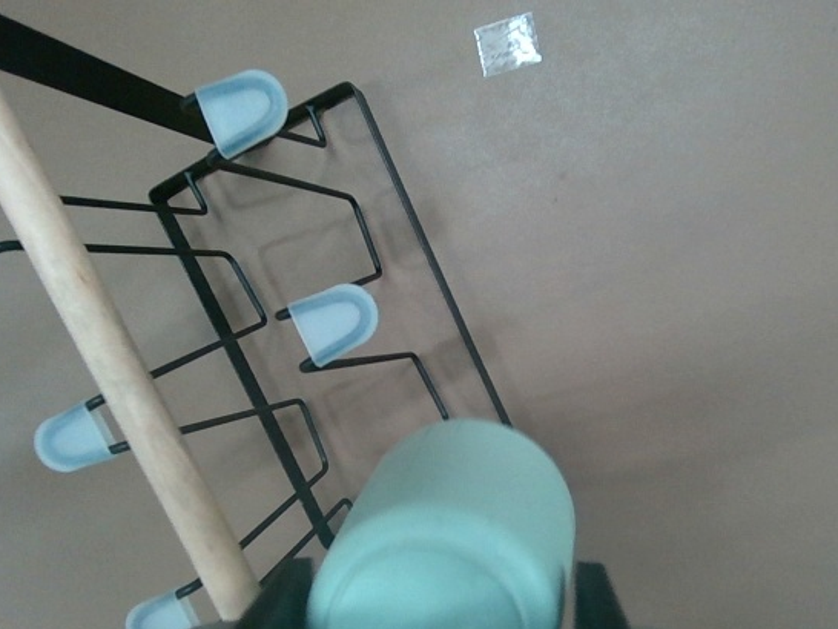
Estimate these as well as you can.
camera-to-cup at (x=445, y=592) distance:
13.1 centimeters
